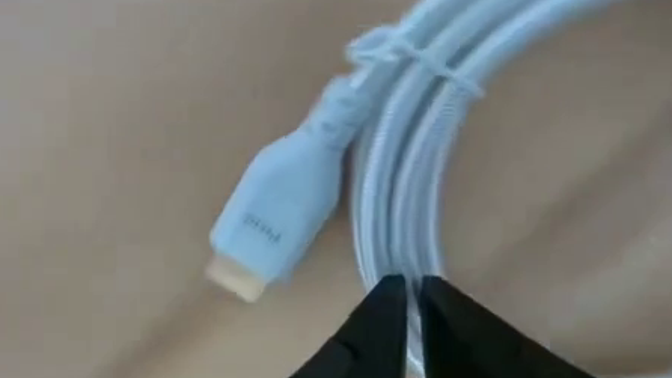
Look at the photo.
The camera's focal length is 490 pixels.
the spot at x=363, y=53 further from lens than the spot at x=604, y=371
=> no
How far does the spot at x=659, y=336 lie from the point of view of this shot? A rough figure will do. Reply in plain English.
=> The spot at x=659, y=336 is at a depth of 12 centimeters.
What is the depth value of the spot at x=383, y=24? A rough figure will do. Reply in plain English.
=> Relative to the camera, the spot at x=383, y=24 sits at a depth of 10 centimeters.
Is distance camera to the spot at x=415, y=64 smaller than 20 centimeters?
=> yes
